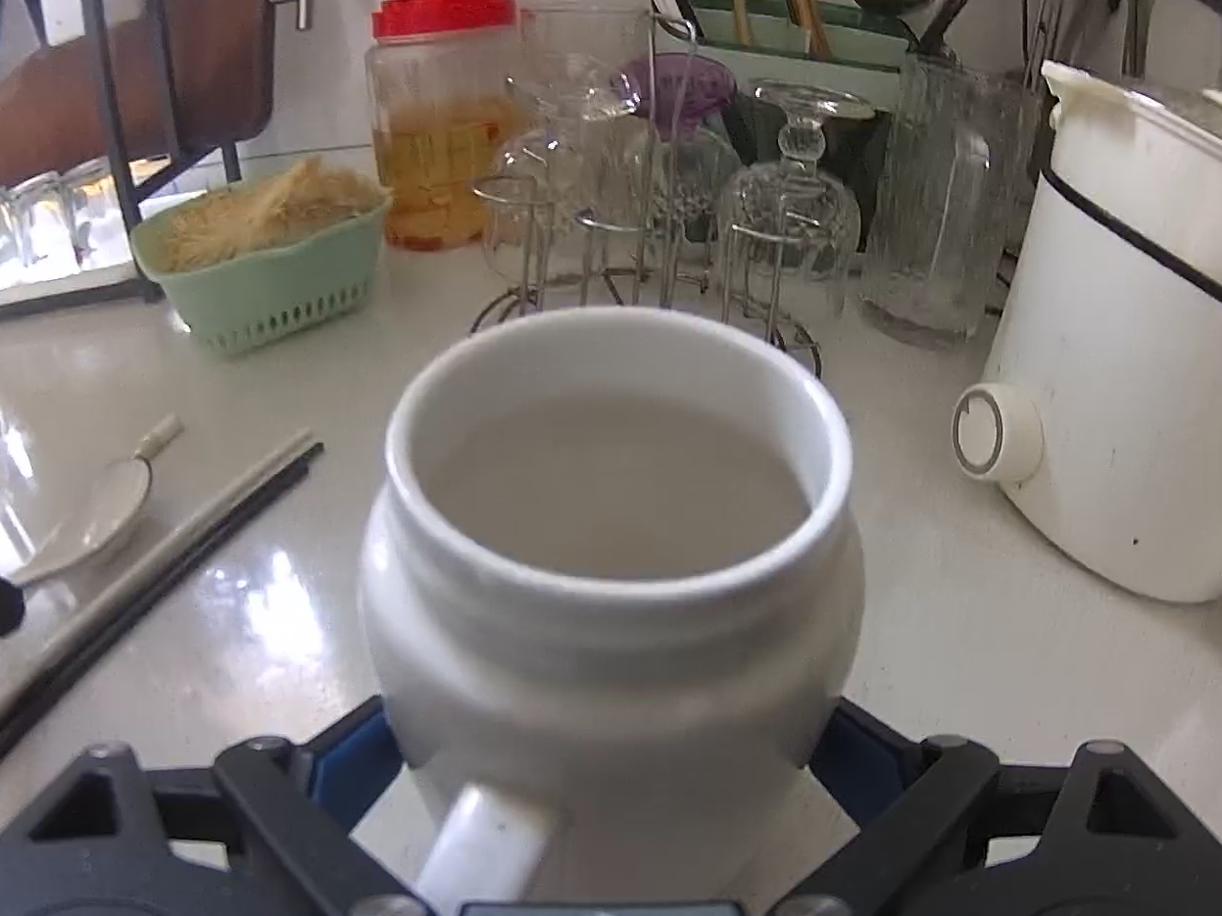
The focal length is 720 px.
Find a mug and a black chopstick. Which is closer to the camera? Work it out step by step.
Mug: pixel (610, 710), depth ≈ 7.8 cm
Black chopstick: pixel (98, 639), depth ≈ 21.2 cm
Compare the depths: 7.8 < 21.2
Closer to the camera: mug
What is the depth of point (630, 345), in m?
0.109
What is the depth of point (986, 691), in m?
0.214
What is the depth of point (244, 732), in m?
0.196
